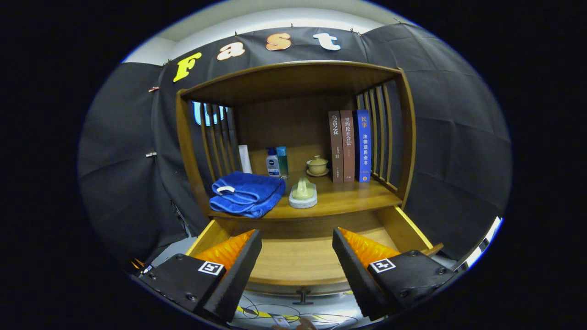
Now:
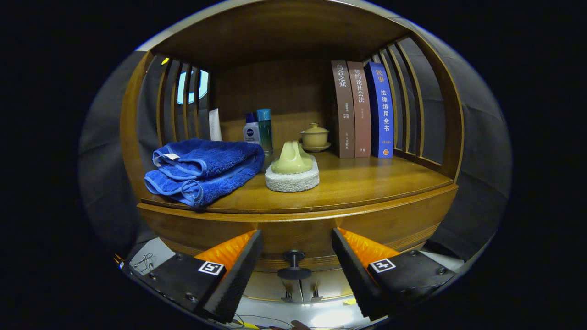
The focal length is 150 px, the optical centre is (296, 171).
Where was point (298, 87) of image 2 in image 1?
[304, 124]
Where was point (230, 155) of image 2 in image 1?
[268, 188]
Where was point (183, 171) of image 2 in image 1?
[242, 198]
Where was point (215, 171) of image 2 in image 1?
[263, 199]
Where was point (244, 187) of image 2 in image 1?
[277, 205]
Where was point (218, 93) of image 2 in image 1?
[242, 126]
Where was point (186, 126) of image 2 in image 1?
[225, 160]
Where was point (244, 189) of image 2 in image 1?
[278, 206]
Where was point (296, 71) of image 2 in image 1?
[302, 110]
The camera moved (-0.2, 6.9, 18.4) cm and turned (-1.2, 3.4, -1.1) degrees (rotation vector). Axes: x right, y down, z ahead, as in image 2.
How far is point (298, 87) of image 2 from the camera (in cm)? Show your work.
In image 1: (304, 124)
Lens distortion: too large to triangulate
Depth ~ 40.2 cm
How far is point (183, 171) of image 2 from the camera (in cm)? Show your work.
In image 1: (242, 198)
Lens distortion: too large to triangulate
Depth ~ 16.8 cm
